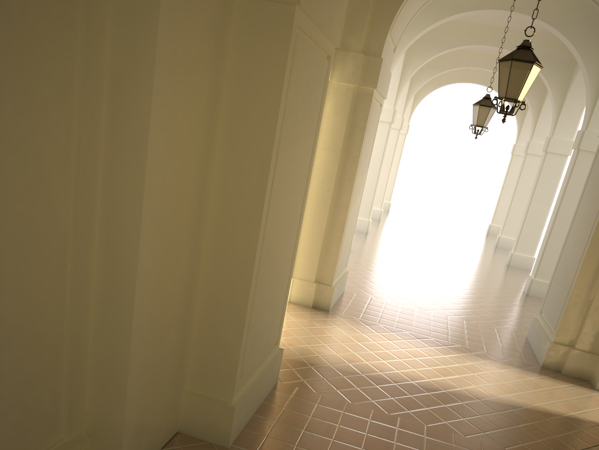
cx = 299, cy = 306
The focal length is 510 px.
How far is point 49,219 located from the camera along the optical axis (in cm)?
288

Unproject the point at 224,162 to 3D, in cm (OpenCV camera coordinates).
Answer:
(-58, -112, 397)

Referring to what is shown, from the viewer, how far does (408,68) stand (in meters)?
15.7

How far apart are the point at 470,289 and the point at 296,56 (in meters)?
9.51

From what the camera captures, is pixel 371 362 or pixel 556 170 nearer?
pixel 371 362

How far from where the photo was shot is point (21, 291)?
2.81 metres

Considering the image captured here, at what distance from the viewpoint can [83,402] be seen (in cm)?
361

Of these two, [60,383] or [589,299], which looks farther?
[589,299]

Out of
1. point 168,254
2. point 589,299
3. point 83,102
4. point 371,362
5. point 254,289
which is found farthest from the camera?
point 589,299

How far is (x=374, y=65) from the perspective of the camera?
24.9 ft

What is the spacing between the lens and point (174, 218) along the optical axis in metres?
3.57

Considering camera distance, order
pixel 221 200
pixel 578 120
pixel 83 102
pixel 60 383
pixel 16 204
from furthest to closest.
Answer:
pixel 578 120
pixel 221 200
pixel 60 383
pixel 83 102
pixel 16 204

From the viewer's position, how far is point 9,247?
265 cm

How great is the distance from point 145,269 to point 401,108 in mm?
18427

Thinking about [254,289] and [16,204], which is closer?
[16,204]

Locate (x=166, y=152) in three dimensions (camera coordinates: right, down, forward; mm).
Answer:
(-843, -979, 3246)

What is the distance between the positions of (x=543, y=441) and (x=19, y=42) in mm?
6001

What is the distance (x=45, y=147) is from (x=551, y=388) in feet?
23.2

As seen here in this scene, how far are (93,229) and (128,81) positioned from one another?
0.91 meters

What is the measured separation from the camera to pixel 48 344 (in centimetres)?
314

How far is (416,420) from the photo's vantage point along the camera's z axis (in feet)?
18.8

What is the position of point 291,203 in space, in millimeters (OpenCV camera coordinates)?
(-78, -957, 4731)

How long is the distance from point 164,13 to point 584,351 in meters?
7.50
